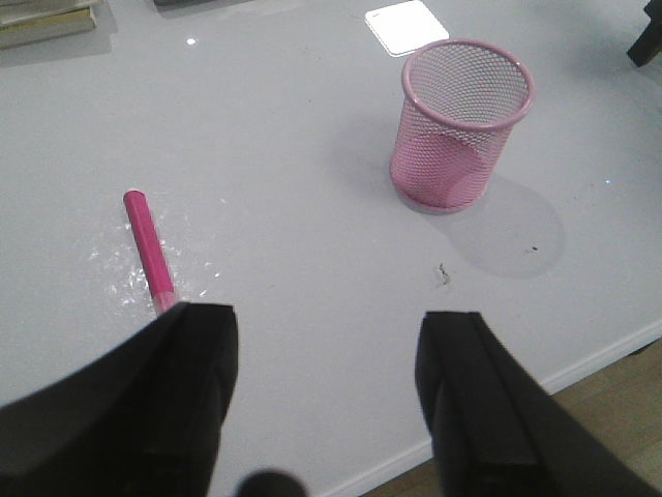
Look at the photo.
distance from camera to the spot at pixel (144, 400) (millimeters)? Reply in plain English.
From where the picture was taken, the spot at pixel (144, 400) is about 83 mm away.
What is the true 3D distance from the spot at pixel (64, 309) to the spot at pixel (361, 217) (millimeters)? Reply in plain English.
Measured in 3D, the distance from the spot at pixel (64, 309) to the spot at pixel (361, 217) is 222 mm.
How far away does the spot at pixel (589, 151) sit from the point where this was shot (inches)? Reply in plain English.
Looking through the camera, the spot at pixel (589, 151) is about 17.5 in away.
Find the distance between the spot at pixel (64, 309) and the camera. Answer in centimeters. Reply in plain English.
Relative to the camera, the spot at pixel (64, 309) sits at a depth of 35.1 cm.
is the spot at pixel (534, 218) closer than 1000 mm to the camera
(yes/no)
yes
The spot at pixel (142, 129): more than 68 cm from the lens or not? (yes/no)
no
